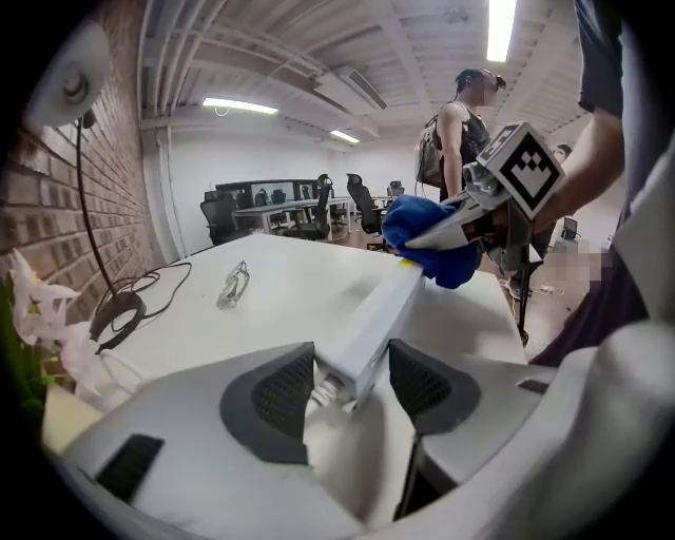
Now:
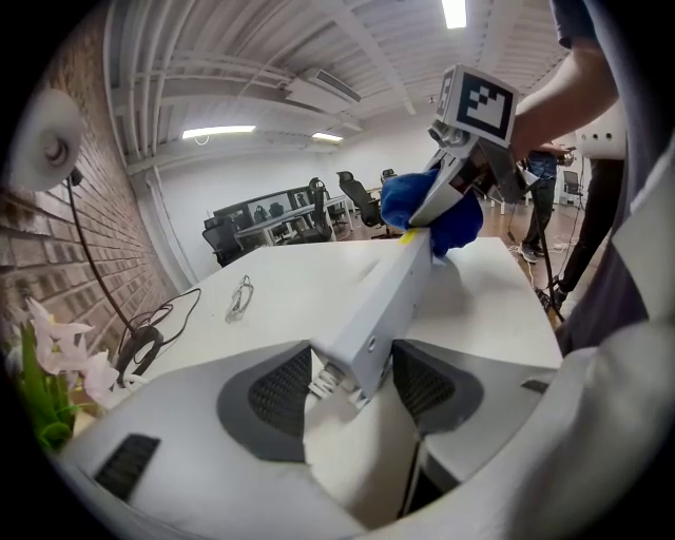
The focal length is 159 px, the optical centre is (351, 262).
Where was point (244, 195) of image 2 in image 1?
[249, 175]
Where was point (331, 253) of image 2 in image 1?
[330, 256]
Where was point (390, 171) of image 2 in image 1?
[398, 183]
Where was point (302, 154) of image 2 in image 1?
[316, 147]
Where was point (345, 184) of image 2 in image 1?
[352, 186]
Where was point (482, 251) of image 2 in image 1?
[473, 284]
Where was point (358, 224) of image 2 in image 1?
[356, 227]
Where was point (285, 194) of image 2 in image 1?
[290, 183]
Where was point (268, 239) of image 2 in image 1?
[264, 225]
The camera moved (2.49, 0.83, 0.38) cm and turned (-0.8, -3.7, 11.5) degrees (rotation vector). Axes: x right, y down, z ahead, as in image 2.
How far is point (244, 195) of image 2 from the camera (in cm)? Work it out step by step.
In image 1: (249, 175)
Lens distortion: too large to triangulate
Depth by eye ≈ 324.3 cm
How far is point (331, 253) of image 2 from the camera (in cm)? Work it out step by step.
In image 1: (330, 256)
Lens distortion: small
Corrected for the turn = (330, 256) rotated by (0.8, 3.7, -11.5) degrees = (339, 257)
Disparity in x = 339 - 331 = 8 px, too small to triangulate
Depth by eye ≈ 35.3 cm
